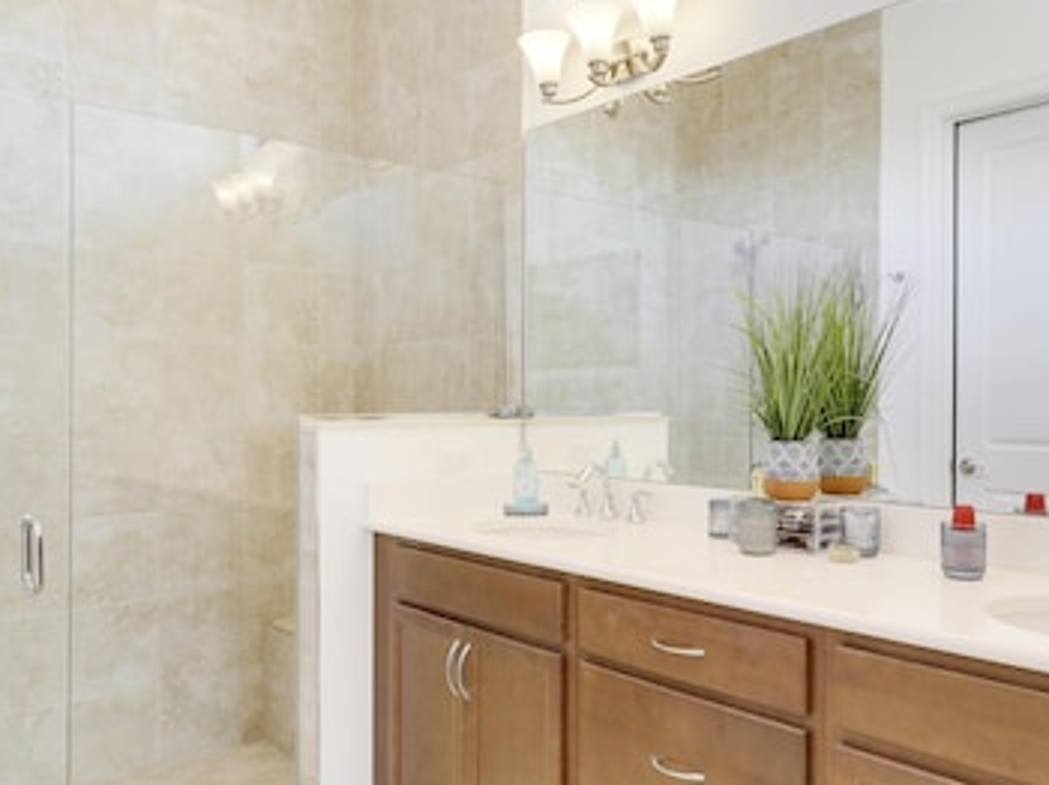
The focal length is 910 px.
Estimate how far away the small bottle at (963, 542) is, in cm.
163.9
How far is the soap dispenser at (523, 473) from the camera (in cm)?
255.3
